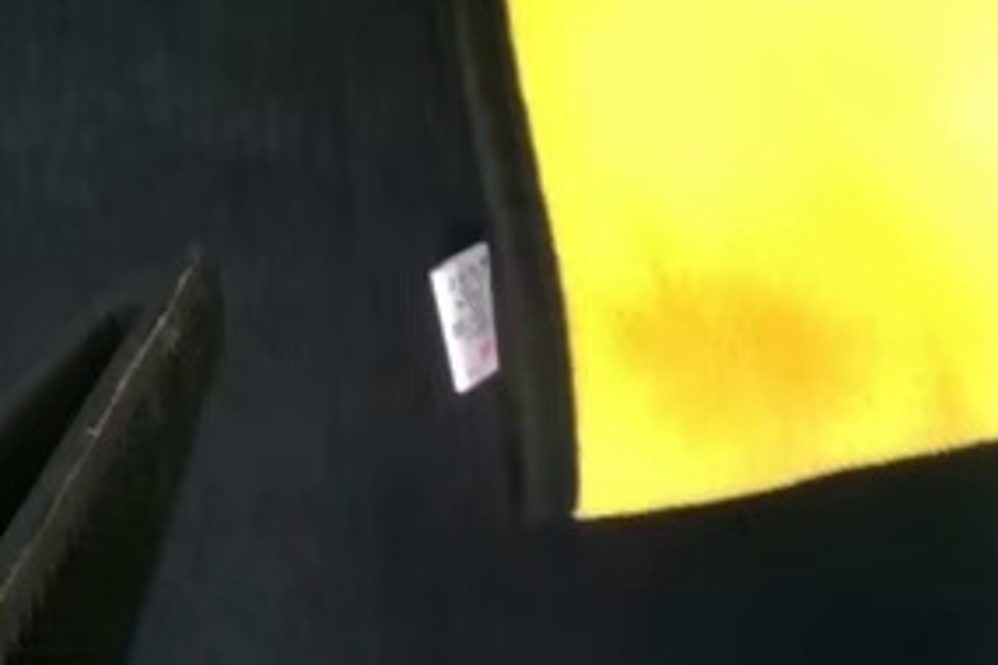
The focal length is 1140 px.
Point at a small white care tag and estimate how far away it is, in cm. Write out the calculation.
Location: (460, 278)
Opposite edges: (458, 252), (470, 385)
Span in pixels = √((470 - 458)² + (385 - 252)²) = 134 px
Actual span ≈ 2.4 cm
Distance = focal length × actual span / span in pixels = 1140 × 2.4 / 134 = 20.4 cm
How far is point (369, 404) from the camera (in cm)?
20.6
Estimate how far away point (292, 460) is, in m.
0.206
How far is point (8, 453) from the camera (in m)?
0.095
